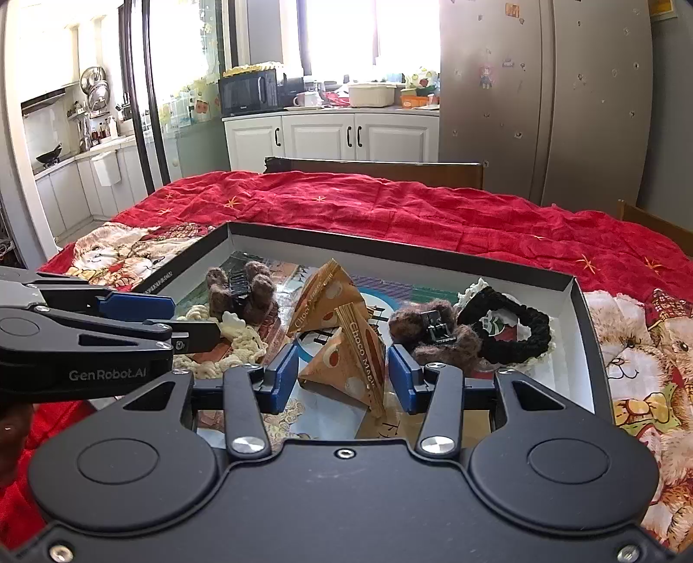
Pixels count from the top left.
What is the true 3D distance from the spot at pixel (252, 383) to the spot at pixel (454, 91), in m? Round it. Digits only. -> 1.25
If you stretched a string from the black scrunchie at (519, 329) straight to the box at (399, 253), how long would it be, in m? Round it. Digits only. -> 0.11
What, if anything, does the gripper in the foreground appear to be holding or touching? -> An orange-brown, pyramid-shaped packet between its blue tips.
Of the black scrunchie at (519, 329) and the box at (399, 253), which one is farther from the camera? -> box
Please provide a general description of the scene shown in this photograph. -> A shallow, dark-rimmed open box containing various small items, including crocheted or fuzzy accessories and patterned packets, rests on a table covered with a red, festively decorated cloth. Dark gripper hardware with blue-tipped jaws occupies the foreground, and a second gripper extends in from the left. A kitchen with white cabinets, a microwave and a large refrigerator is visible in the background.
